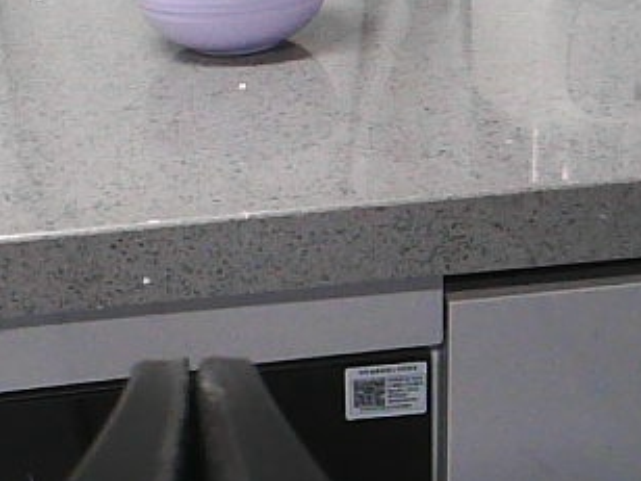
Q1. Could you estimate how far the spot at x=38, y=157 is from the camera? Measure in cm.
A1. 50.7 centimetres.

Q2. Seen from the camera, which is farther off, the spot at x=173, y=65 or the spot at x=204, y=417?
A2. The spot at x=173, y=65.

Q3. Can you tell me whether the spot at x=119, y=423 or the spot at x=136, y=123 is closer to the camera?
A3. The spot at x=119, y=423.

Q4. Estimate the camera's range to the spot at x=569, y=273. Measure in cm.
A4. 49.8 centimetres.

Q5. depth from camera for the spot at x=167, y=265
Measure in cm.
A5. 44.3 centimetres.

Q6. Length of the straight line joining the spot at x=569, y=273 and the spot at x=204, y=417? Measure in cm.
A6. 41.4 centimetres.

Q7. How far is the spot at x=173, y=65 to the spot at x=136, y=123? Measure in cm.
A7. 9.6 centimetres.

